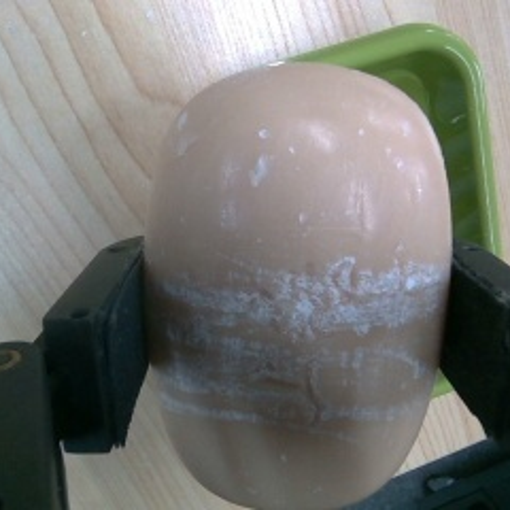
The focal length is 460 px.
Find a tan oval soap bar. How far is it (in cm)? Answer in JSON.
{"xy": [298, 234], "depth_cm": 7.1}
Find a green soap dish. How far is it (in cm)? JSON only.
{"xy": [415, 56], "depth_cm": 14.0}
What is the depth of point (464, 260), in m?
0.087
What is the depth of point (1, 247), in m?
0.169
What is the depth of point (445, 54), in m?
0.137
